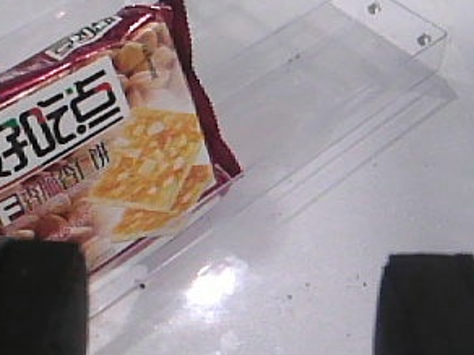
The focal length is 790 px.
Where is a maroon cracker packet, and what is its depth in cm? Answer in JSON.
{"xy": [90, 145], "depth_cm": 37.8}
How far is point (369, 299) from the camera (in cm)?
41.7
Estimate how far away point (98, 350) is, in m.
0.403
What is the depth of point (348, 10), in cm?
58.0
